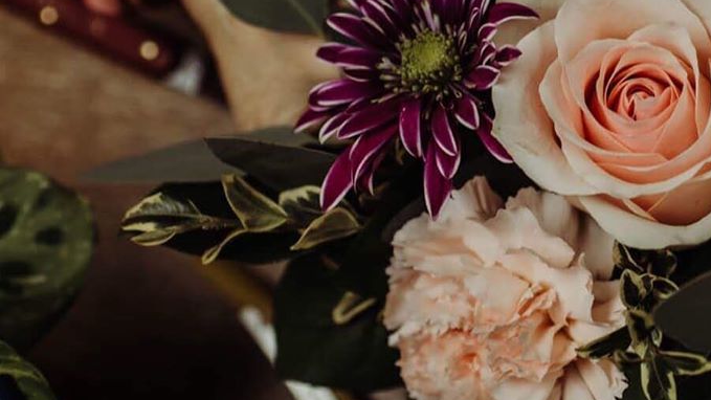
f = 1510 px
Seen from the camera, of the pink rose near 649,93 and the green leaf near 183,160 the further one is the green leaf.
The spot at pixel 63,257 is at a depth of 0.49 m.
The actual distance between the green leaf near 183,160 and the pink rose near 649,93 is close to 0.15 m.
